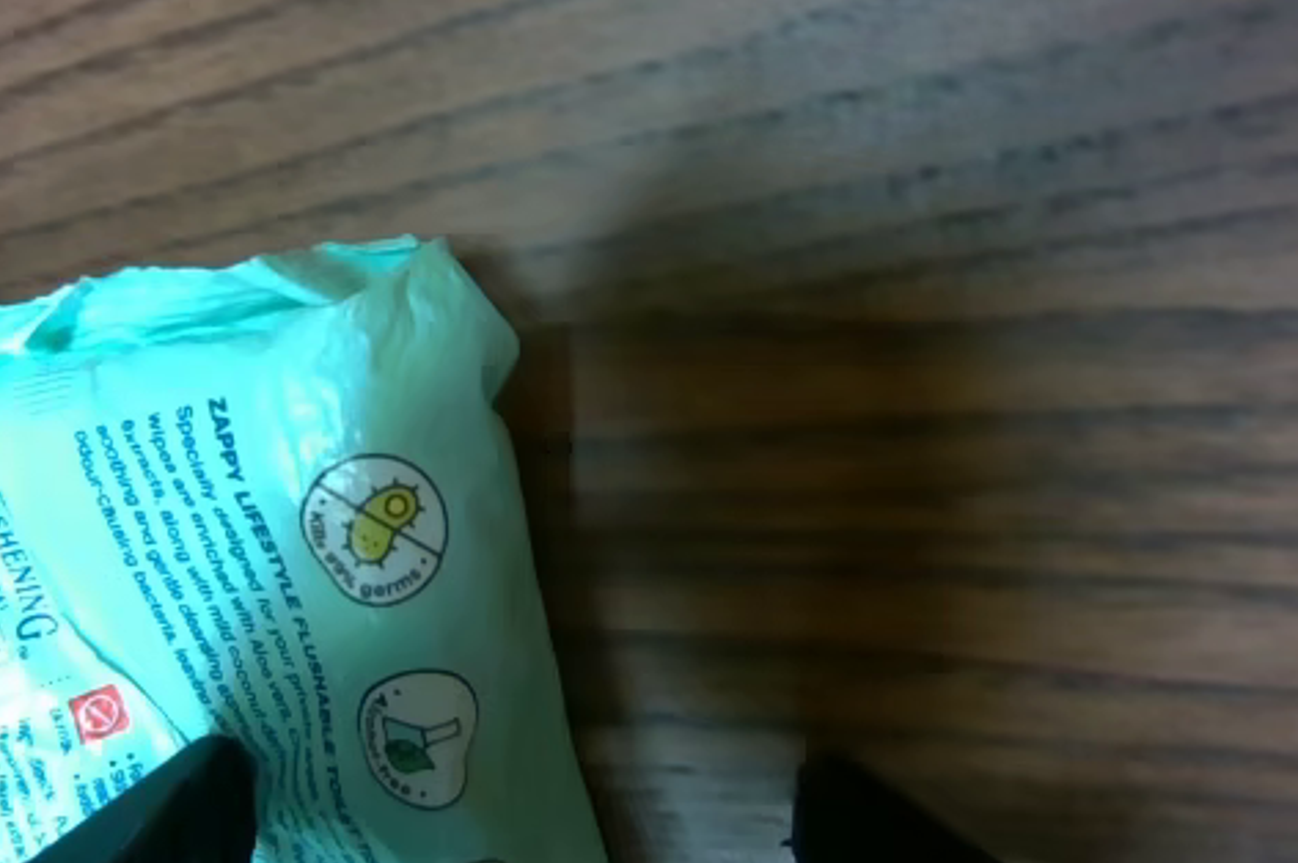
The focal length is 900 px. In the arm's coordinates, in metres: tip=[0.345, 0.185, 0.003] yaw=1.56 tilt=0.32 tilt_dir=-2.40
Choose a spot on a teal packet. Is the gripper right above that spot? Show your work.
Teal packet: at (177, 465)
Where the gripper would land: (532, 787)
Gap right in the image ≈ -0.035 m
Gap up in the image ≈ 0.035 m
Image right, in the arm's axes = (cos(yaw), sin(yaw)) = (cos(1.56), sin(1.56)) = (0.011, 1.000)
Image up, in the arm's axes = (-sin(yaw), cos(yaw)) = (-1.000, 0.011)
Move = gap right × image right + gap up × image up = -0.035 × (0.011, 1.000) + 0.035 × (-1.000, 0.011) = (-0.035, -0.035) m
Goal = tip + move = (0.345, 0.185) + (-0.035, -0.035) = (0.310, 0.150) m
Length of the move = √((-0.035)² + (-0.035)²) = 0.049 m
Lined up (within 0.02 m)? 0.049 ≥ 0.02, so no
